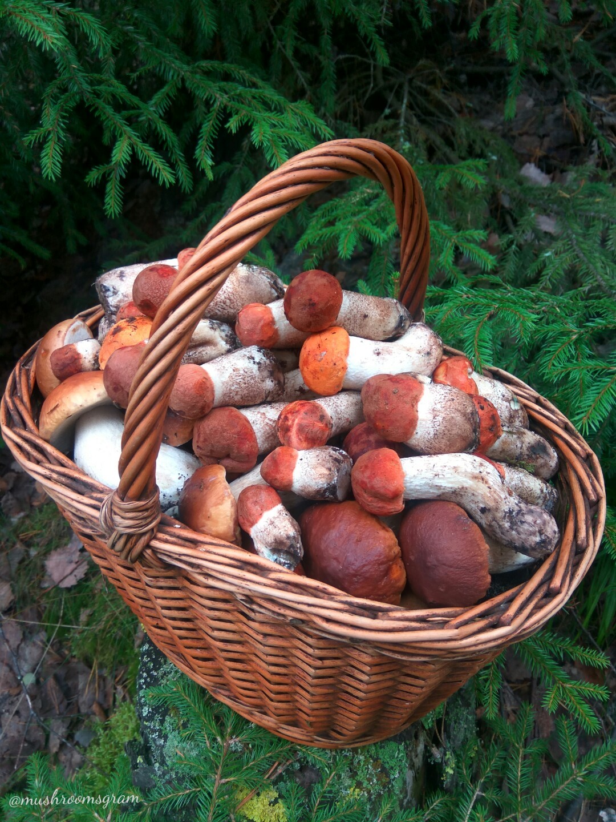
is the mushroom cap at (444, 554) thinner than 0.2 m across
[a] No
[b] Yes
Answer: [b] Yes
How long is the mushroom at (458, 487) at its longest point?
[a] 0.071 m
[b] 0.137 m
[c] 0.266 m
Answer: [b] 0.137 m
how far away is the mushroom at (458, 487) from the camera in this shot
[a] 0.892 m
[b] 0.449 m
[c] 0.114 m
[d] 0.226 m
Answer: [b] 0.449 m
